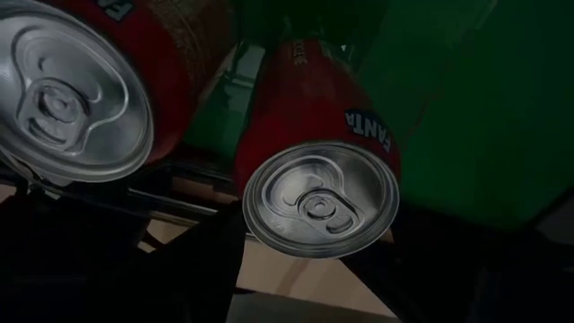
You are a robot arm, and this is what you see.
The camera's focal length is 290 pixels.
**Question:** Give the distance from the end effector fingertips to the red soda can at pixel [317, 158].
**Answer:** 3 centimetres

